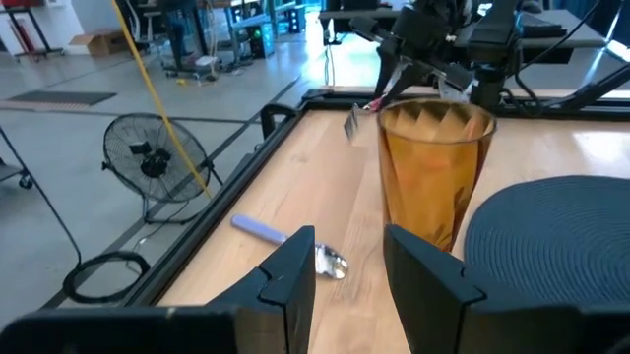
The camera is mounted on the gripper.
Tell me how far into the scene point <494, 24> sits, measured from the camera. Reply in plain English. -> Close to 55.5 cm.
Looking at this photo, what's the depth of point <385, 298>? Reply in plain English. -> I'd estimate 30.2 cm.
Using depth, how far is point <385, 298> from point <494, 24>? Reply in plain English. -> I get 52.4 cm.
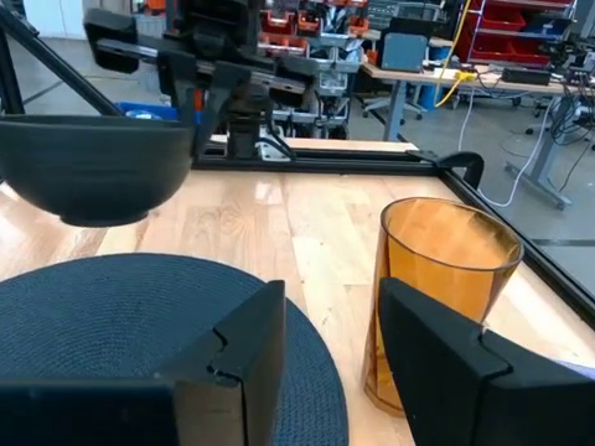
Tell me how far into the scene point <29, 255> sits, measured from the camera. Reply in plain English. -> Close to 44.1 cm.
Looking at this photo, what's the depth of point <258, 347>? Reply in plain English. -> I'd estimate 6.6 cm.
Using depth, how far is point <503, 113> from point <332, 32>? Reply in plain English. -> I get 337.5 cm.
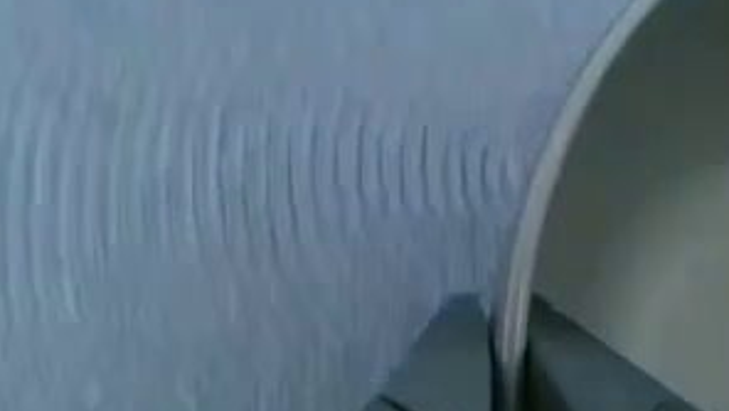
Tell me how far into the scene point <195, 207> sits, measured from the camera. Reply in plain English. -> Close to 18.0 cm.
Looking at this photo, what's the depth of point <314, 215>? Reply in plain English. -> I'd estimate 18.3 cm.
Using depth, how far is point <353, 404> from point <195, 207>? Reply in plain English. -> I get 5.5 cm.
